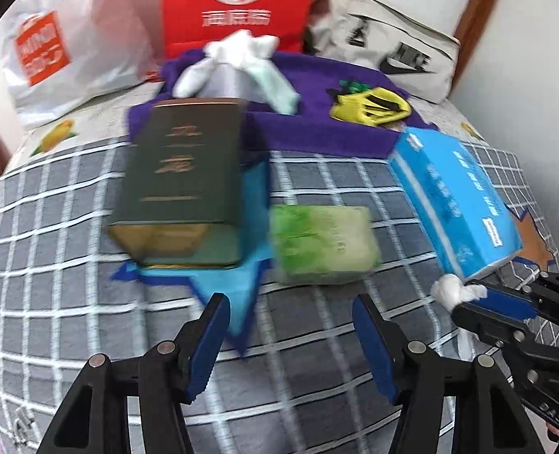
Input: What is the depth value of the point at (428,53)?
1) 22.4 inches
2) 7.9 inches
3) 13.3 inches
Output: 3) 13.3 inches
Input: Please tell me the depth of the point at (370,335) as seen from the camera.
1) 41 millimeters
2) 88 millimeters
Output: 2) 88 millimeters
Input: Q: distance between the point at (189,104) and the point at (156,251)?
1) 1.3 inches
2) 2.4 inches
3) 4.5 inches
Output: 3) 4.5 inches
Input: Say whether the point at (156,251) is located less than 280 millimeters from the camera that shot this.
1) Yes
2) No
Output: 1) Yes
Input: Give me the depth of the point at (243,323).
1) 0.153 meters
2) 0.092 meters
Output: 1) 0.153 meters
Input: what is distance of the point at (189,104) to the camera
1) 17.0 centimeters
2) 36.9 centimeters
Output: 1) 17.0 centimeters
